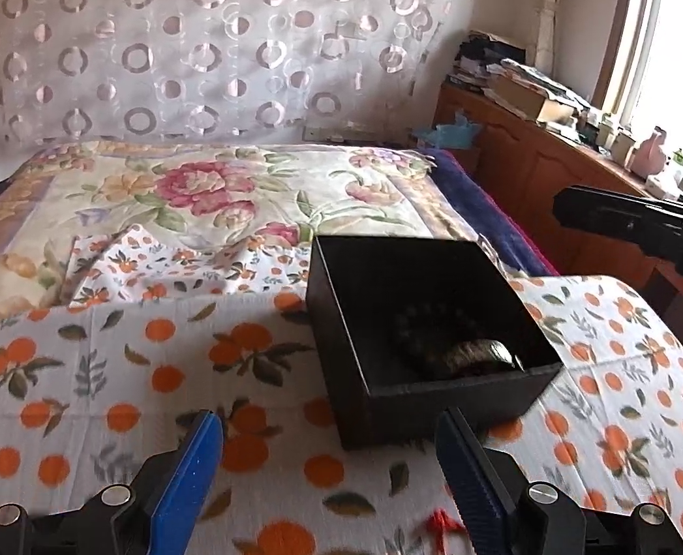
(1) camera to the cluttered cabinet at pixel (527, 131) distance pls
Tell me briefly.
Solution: Around 61.7 in.
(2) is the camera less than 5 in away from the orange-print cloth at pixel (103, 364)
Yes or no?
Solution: No.
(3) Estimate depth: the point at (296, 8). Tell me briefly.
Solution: 62.8 in from the camera.
